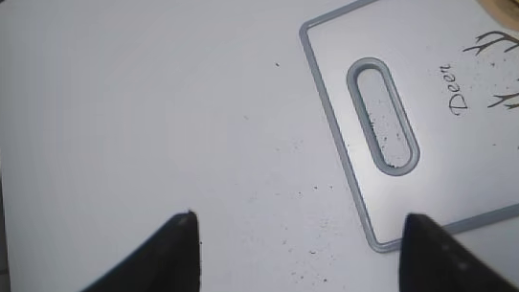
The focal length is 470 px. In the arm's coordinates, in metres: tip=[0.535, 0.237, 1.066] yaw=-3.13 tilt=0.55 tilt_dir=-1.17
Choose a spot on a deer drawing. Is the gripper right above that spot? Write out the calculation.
Deer drawing: at (506, 12)
Where the gripper would land: (370, 212)
Offset right in the image ≈ 0.117 m
Offset up in the image ≈ 0.174 m
Image right, in the arm's axes = (cos(yaw), sin(yaw)) = (cos(-3.13), sin(-3.13)) = (-1.000, -0.012)
Image up, in the arm's axes = (-sin(yaw), cos(yaw)) = (0.012, -1.000)
Move = offset right · image right + offset up · image up = 0.117 · (-1.000, -0.012) + 0.174 · (0.012, -1.000) = (-0.115, -0.175) m
Goal = tip + move = (0.535, 0.237) + (-0.115, -0.175) = (0.420, 0.062) m
Length of the move = √((-0.115)² + (-0.175)²) = 0.209 m
Lined up (within 0.02 m)? 0.209 ≥ 0.02, so no
